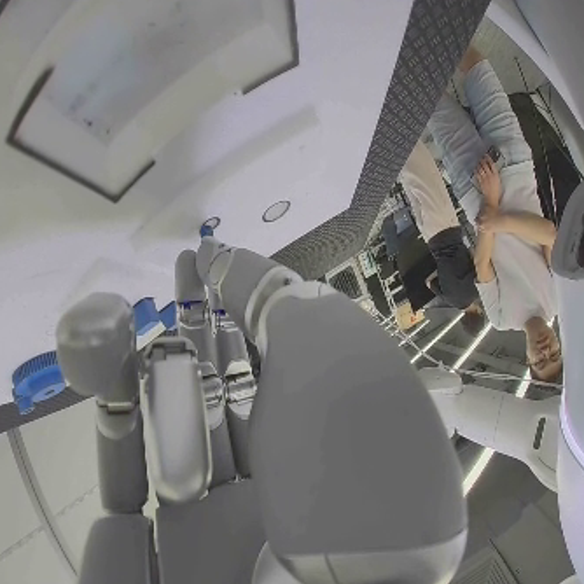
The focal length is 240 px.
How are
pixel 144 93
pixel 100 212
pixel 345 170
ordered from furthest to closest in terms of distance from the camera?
pixel 345 170 → pixel 100 212 → pixel 144 93

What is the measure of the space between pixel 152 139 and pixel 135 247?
0.073 metres

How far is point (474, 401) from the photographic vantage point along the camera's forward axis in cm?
35.4

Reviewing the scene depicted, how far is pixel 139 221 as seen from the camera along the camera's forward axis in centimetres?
9.9

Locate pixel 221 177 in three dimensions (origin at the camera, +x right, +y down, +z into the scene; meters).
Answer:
(-0.034, -0.046, 0.110)

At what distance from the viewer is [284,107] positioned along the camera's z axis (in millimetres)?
96

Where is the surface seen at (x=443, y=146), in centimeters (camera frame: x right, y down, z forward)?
(59.4, -47.9, 77.6)

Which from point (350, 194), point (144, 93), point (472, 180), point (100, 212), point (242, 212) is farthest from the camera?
point (472, 180)

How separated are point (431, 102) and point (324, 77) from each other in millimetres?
116

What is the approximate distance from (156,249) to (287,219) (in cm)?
10.9

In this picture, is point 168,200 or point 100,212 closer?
point 100,212

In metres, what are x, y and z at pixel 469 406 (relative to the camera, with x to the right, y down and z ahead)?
(0.347, 0.162, 0.358)

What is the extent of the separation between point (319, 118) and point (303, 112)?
13 millimetres

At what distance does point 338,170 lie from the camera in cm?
17.7

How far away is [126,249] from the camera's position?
0.355 feet

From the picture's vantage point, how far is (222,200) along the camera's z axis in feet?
0.413

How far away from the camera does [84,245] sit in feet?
0.279

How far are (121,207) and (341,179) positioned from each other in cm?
16.6

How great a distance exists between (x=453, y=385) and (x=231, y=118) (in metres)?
0.493

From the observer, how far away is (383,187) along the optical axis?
0.276 m

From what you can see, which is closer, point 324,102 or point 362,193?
point 324,102

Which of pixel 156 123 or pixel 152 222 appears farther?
pixel 152 222

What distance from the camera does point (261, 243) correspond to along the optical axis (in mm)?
210
